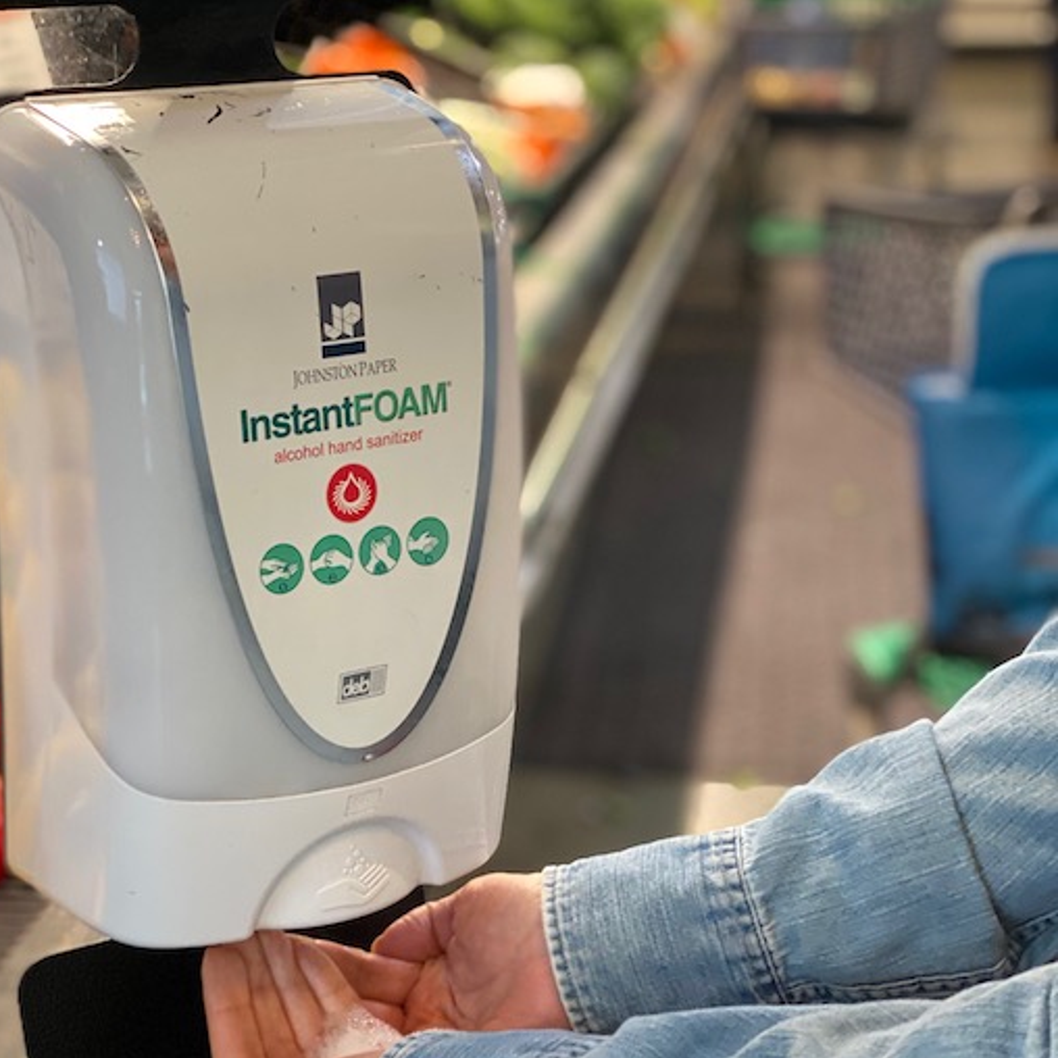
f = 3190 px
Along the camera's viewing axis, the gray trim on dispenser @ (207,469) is 81.9 centimeters out.
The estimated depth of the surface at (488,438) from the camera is 86.3 centimeters.
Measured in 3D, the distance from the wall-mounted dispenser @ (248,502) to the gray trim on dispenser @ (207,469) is 1.5 centimeters.
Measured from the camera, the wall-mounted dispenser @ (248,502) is 82.5 centimeters away.
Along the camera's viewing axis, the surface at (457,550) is 86.4 centimeters out.
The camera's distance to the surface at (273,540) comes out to 83.1 centimeters.
